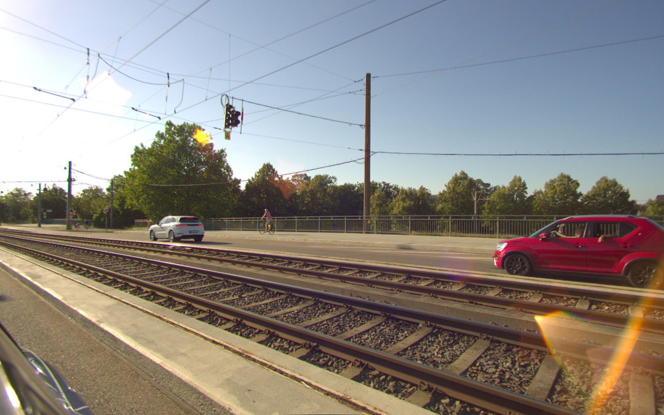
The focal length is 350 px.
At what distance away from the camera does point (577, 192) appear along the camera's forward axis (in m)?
62.9

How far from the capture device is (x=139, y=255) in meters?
12.0

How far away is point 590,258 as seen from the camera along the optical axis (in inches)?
303

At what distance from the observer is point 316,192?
6412 centimetres

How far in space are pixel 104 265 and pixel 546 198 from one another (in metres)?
72.2

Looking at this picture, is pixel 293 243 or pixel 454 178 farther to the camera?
pixel 454 178

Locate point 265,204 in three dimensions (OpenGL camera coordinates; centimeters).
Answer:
(-1091, 39, -6150)

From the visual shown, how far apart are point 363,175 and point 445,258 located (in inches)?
506

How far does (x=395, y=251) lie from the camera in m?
15.5

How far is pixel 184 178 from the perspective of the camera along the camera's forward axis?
4458 cm

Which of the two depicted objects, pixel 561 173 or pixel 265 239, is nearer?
pixel 265 239

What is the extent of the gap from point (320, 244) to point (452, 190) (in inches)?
1923

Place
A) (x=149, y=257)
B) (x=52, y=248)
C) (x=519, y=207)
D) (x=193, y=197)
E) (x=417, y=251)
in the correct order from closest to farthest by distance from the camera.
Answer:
(x=149, y=257) → (x=417, y=251) → (x=52, y=248) → (x=193, y=197) → (x=519, y=207)

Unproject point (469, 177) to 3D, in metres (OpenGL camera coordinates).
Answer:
(25.80, 5.10, -62.56)

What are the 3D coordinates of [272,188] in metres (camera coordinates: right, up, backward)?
(-10.01, 3.08, -63.43)

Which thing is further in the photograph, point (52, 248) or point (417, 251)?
point (52, 248)

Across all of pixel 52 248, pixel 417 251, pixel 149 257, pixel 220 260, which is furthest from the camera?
pixel 52 248

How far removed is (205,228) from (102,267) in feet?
37.0

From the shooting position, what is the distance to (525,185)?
210 ft

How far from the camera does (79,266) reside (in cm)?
950

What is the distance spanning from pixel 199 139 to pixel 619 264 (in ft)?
156

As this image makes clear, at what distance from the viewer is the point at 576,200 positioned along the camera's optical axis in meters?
61.8

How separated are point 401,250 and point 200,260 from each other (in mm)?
9279
